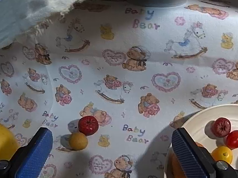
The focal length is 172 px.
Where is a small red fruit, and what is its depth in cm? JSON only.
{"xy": [88, 125], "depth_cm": 21.3}
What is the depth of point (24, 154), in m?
0.08
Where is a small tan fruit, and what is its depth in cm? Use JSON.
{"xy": [78, 140], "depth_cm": 19.8}
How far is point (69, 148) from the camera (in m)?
0.21
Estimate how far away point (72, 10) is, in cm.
18.7
